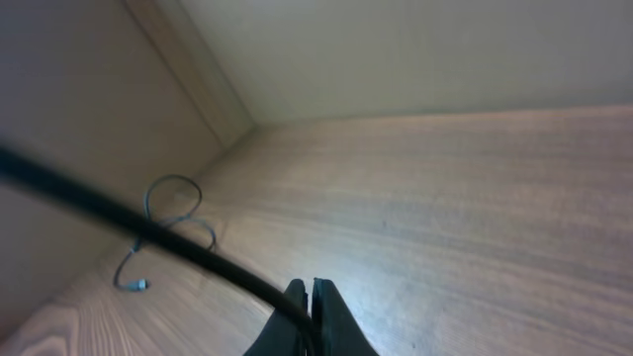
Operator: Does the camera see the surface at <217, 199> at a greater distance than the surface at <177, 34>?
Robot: no
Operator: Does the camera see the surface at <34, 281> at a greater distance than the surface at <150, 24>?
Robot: no
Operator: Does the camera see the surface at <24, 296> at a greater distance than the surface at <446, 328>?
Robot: yes
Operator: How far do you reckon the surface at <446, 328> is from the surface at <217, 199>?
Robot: Roughly 48.4 cm.
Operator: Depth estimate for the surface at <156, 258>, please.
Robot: That's 55.4 cm.
